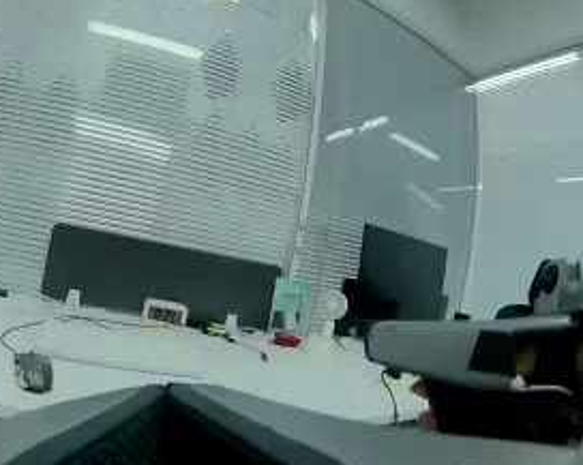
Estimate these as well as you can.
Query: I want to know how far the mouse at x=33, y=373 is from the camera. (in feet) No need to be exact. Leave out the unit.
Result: 1
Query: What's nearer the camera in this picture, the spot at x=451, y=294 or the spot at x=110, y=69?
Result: spot at x=110, y=69
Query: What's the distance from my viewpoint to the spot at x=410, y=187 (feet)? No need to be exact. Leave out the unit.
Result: 6
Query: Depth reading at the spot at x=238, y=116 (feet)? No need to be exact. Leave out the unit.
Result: 4
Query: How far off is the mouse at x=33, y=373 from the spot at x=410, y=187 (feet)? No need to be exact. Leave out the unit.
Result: 6
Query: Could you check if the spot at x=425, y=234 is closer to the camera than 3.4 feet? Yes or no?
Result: No.
